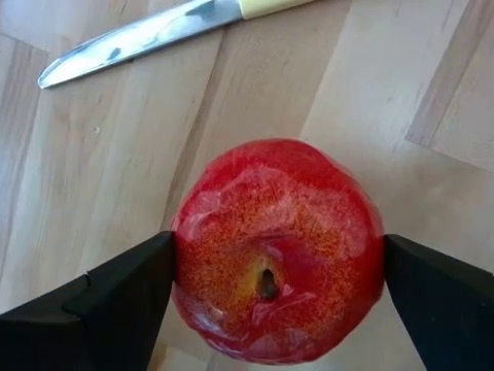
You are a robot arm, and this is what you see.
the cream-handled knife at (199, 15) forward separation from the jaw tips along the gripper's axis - 5 cm
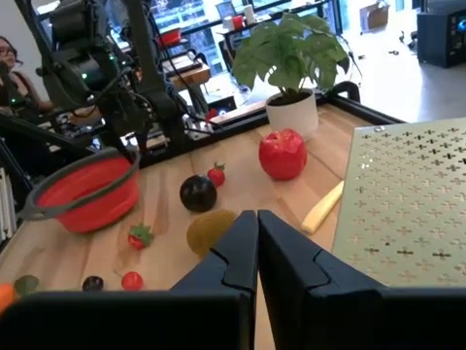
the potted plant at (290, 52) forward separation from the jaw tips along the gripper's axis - 42 cm
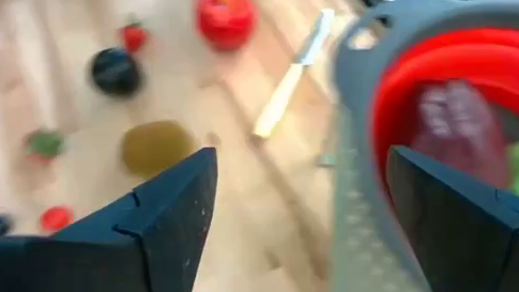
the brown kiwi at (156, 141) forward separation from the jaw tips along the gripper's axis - 22 cm
